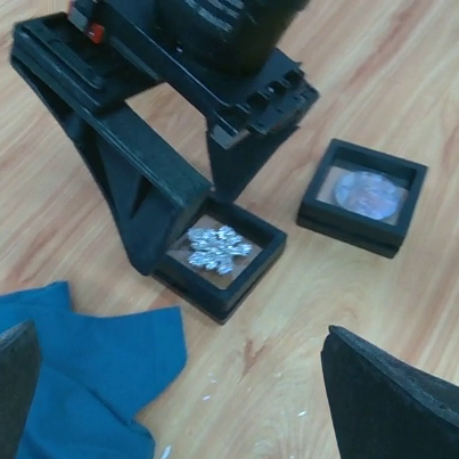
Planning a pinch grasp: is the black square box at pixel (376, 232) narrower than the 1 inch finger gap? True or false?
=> false
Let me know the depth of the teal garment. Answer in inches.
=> 11.4
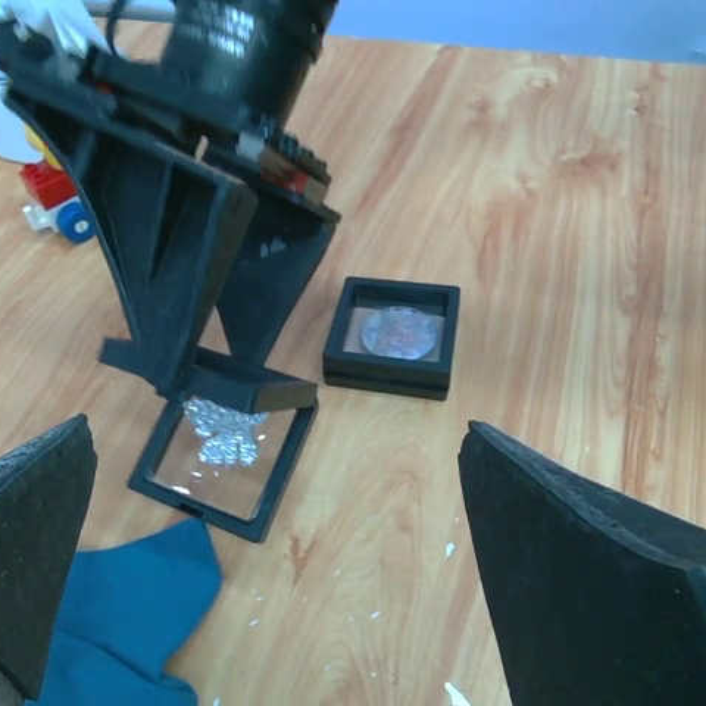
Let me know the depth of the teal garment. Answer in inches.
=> 11.7
